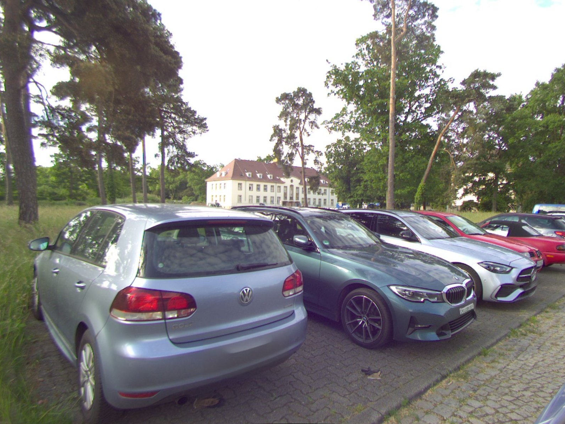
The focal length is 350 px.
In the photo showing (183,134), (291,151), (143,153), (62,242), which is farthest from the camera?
(291,151)

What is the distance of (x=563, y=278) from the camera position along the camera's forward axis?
25.5 ft

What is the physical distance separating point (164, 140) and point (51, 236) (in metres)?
43.0

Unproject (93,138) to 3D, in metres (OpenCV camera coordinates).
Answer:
(-3.69, -1.38, 6.98)

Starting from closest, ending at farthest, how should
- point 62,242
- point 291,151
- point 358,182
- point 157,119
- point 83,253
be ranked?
point 83,253, point 62,242, point 157,119, point 291,151, point 358,182

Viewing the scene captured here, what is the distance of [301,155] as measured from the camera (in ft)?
197

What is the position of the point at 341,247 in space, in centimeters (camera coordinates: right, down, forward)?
(77, 44, 456)

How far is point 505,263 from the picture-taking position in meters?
5.39

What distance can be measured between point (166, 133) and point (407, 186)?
34.9 meters

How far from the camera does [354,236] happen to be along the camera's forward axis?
17.5 ft

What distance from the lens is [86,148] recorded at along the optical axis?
700 cm

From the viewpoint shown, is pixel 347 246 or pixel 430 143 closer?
pixel 347 246

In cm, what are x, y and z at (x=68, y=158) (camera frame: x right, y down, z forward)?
(-528, -128, 886)

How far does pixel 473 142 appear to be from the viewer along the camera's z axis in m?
44.0

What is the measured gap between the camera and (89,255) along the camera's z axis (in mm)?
2988

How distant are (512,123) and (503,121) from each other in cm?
149

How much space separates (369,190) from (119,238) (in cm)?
7574

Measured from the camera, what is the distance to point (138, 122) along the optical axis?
857 centimetres

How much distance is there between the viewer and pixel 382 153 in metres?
50.7

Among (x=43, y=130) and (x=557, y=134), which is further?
(x=557, y=134)

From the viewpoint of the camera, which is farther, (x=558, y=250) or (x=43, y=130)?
(x=43, y=130)

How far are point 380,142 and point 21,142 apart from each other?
4887cm

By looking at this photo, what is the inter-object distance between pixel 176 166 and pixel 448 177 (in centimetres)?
3826
